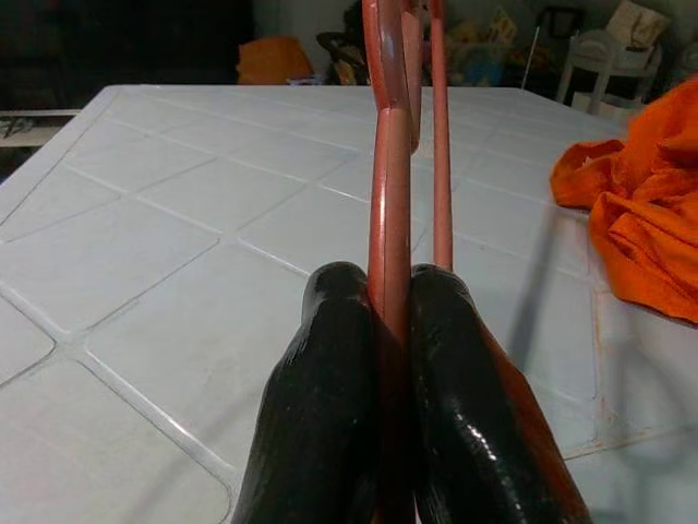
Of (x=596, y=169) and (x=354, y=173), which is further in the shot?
(x=354, y=173)

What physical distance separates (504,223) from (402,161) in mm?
263

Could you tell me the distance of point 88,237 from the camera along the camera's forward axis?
27.9cm

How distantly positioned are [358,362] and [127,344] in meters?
0.17

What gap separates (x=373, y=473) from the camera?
0.199 ft

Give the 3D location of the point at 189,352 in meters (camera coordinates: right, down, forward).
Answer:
(-0.073, 0.039, 0.194)

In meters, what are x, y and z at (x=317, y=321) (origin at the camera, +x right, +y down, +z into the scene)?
(-0.006, 0.009, 0.071)

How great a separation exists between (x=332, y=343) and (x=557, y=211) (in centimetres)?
35.1

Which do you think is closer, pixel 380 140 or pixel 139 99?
pixel 380 140

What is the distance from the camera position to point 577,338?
0.22 metres

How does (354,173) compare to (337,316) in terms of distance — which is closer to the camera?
(337,316)

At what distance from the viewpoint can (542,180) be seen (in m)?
0.43

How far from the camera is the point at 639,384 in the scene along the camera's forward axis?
0.640 ft

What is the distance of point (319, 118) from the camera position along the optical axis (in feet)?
1.93

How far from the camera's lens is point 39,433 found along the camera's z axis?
0.15 meters

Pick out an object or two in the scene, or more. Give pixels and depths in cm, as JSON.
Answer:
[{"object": "bar", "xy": [390, 165], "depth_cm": 9.3}]

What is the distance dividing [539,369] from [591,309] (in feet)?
0.23

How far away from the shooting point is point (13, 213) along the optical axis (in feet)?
0.99
